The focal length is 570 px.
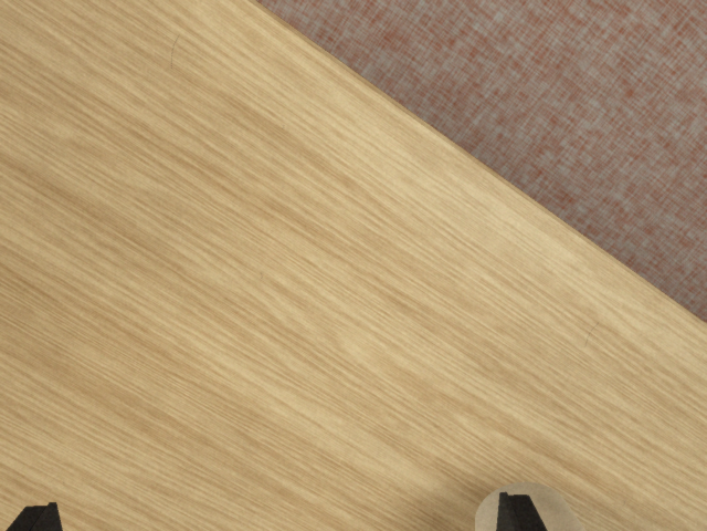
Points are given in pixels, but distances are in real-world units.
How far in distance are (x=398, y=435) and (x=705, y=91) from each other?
793mm

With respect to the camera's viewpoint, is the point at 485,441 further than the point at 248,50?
Yes

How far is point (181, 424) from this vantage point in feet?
1.114

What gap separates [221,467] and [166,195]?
17.0cm

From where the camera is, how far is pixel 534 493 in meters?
0.334

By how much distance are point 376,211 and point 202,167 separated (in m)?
0.091

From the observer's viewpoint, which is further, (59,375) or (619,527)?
(619,527)

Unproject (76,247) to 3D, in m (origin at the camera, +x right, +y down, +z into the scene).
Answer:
(-0.148, -0.010, 0.305)

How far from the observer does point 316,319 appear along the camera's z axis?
31.5cm

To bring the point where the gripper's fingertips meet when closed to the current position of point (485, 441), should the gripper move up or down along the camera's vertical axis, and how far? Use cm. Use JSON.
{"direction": "down", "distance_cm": 5.0}

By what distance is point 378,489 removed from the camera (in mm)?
351

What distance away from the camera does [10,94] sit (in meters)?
0.280

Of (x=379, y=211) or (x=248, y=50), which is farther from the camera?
(x=379, y=211)

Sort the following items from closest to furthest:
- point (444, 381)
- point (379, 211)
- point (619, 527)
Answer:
point (379, 211) → point (444, 381) → point (619, 527)

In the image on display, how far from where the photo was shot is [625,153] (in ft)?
2.870

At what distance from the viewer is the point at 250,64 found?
273 mm

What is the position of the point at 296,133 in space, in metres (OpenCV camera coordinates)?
(-0.028, -0.066, 0.283)

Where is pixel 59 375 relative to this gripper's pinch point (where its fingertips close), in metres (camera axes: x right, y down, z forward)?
(-0.156, 0.010, 0.207)

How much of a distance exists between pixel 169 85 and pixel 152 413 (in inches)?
7.38

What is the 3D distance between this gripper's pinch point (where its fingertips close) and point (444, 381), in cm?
21.4

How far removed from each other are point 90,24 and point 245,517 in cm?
29.4

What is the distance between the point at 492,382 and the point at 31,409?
0.272 m

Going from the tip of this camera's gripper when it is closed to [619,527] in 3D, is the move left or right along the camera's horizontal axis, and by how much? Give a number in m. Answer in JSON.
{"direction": "right", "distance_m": 0.182}

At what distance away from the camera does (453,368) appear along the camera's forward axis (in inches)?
12.72

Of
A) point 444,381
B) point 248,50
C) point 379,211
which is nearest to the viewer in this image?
point 248,50

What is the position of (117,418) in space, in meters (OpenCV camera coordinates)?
(-0.141, 0.091, 0.339)

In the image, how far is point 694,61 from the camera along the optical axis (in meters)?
0.830
